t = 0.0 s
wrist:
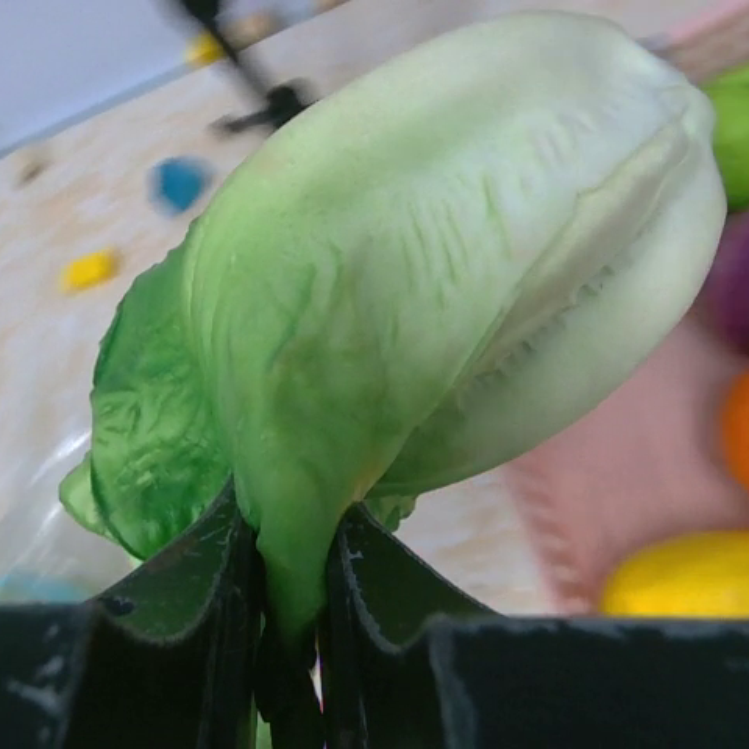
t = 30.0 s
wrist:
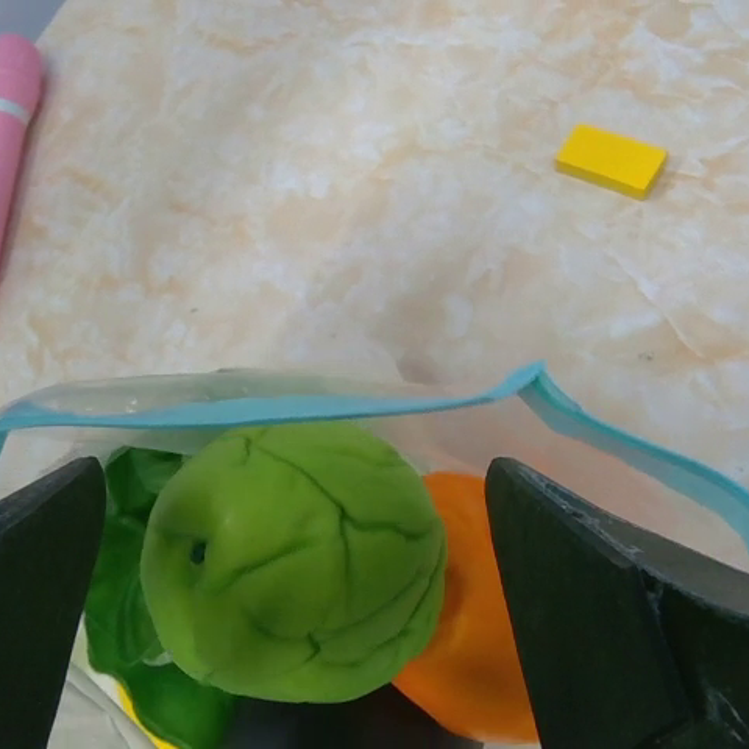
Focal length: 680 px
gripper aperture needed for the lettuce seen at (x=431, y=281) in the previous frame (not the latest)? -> 8.1 cm
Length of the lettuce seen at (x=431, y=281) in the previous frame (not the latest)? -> 15.8 cm
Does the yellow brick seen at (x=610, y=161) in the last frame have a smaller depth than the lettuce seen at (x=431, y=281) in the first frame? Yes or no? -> no
